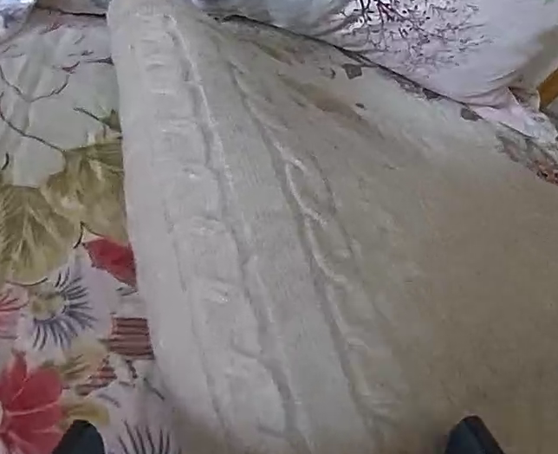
- the depth at the point at (171,105) in cm?
- Its depth is about 16.4 centimeters.
- Which object has the greater depth, the point at (204,222) or the point at (34,47)?
- The point at (34,47), it's more distant.
- Camera distance of the point at (514,115) in cm?
- 49.1 centimeters or so.
- Can you tell me whether the point at (191,297) or the point at (419,125) is closer to the camera?
- The point at (191,297) is in front.
- Does the point at (508,151) sit beyond the 20 centimeters mark from the camera? True or false?
- True
- The point at (419,125) to the point at (171,105), how far in cm?
- They're about 22.9 centimeters apart.
